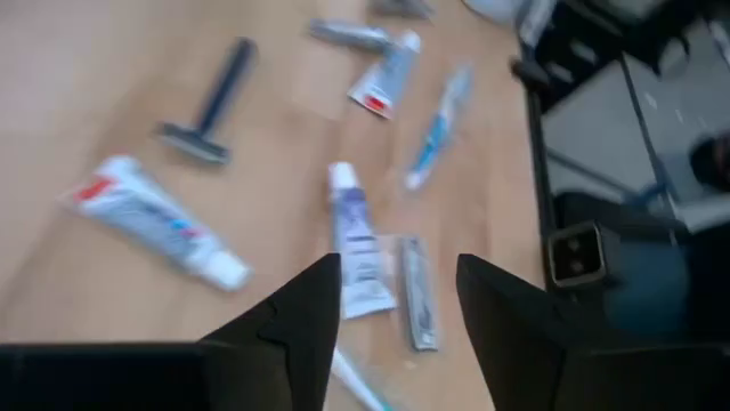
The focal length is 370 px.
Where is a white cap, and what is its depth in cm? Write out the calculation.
Location: (224, 270)
Endpoints: (208, 260), (244, 281)
Span in the image = √((244 - 208)² + (281 - 260)²) = 42 px
Physical span ≈ 2.2 cm
Depth = focal length · physical span / span in the image = 370 · 2.2 / 42 = 19.4 cm
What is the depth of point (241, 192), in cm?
23.7
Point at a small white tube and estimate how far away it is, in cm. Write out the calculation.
Location: (122, 199)
Endpoints: (93, 178), (233, 253)
Span in the image = √((233 - 93)² + (253 - 178)²) = 159 px
Physical span ≈ 8.9 cm
Depth = focal length · physical span / span in the image = 370 · 8.9 / 159 = 20.7 cm
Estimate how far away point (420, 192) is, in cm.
29.6
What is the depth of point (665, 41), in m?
0.569
